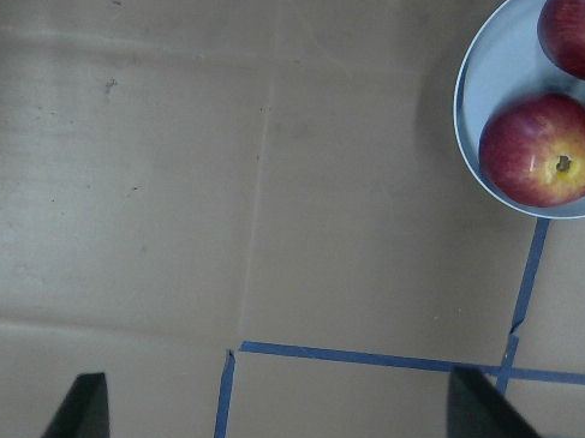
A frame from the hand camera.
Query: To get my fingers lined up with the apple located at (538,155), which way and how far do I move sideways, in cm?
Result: Right by 18.8 centimeters
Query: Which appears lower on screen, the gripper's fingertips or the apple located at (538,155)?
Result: The gripper's fingertips
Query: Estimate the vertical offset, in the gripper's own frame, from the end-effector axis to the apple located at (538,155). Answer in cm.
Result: Up by 5.7 centimeters
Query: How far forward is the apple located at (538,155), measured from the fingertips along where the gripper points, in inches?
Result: 8.3 inches
